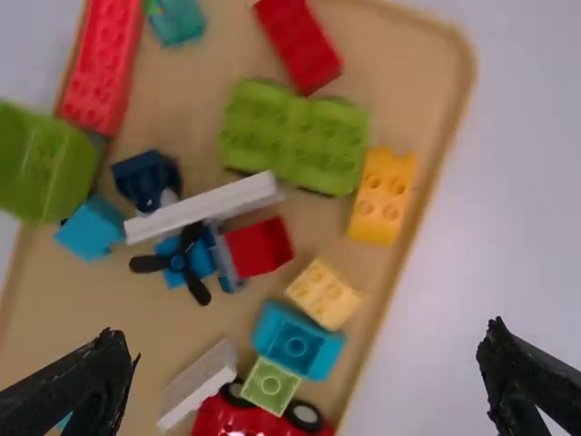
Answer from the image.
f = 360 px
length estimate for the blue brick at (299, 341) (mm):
61
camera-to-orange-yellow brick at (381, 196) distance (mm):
232
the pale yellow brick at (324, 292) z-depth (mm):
240
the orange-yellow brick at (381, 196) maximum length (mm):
61
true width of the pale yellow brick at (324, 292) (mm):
34
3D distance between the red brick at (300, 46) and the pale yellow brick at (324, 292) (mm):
163
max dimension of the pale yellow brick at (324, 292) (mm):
48
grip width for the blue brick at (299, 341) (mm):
37
